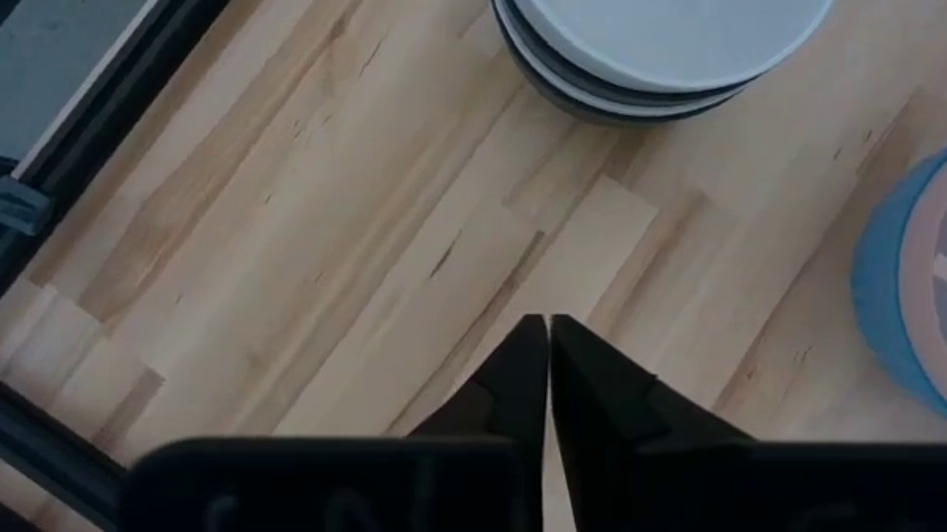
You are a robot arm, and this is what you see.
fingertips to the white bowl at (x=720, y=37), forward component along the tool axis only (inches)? 5.6 in or so.
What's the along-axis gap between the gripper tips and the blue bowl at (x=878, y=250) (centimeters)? The blue bowl at (x=878, y=250): 16.0 cm.
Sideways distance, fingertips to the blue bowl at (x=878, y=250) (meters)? My estimate is 0.187 m right.
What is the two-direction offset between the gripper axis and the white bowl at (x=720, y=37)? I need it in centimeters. Move the gripper 8.1 cm right and 7.0 cm up.
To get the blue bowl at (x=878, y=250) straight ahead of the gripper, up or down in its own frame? To aim directly at the blue bowl at (x=878, y=250), the end effector must shift, in its own frame, down.
